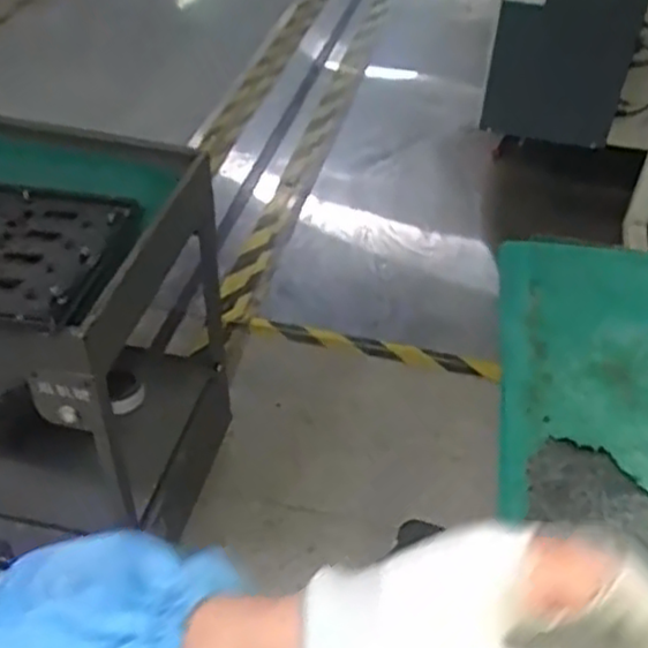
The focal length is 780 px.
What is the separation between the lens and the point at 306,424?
1.462 metres

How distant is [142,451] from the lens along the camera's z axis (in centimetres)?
126.0

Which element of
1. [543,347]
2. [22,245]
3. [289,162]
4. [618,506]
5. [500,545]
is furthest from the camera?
[289,162]

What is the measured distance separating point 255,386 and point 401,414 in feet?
0.979

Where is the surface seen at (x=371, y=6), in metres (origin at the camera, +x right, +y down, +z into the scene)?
(0.159, -1.047, 2.591)

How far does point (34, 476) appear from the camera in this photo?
3.975 feet

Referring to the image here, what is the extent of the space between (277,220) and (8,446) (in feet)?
3.147

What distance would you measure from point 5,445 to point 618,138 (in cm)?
141.9

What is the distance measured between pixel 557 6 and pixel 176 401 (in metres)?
1.074

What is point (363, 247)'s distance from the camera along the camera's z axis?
1882mm

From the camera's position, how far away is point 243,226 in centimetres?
198.8

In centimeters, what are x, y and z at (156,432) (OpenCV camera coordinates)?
(-27.1, 17.7, 128.2)

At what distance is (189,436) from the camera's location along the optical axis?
1.291 meters

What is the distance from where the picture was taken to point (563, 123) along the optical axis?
5.714ft

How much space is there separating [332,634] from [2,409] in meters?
1.135

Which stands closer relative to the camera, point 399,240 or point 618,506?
point 618,506

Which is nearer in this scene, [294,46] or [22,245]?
[22,245]

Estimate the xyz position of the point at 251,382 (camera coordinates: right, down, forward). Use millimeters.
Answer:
(-143, 116, 1572)

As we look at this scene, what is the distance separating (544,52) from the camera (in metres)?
1.634

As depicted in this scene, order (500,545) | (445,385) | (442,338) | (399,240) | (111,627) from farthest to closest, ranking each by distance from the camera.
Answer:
(399,240), (442,338), (445,385), (111,627), (500,545)

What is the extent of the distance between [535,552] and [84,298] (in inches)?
26.63

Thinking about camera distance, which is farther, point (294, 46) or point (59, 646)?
point (294, 46)

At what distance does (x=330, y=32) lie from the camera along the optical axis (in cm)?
250.5
